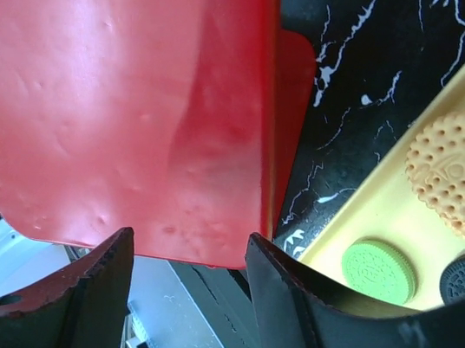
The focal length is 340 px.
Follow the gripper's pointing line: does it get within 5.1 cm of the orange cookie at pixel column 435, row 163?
no

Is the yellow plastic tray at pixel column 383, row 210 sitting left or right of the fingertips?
Relative to my fingers, the yellow plastic tray at pixel column 383, row 210 is on my right.

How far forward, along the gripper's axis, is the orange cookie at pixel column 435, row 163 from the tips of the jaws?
The gripper's remaining advance to be level with the orange cookie at pixel column 435, row 163 is 2.4 cm.

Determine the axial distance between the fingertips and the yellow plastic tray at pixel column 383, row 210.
The forward offset of the yellow plastic tray at pixel column 383, row 210 from the gripper's fingertips along the gripper's pointing direction is 3.9 cm.

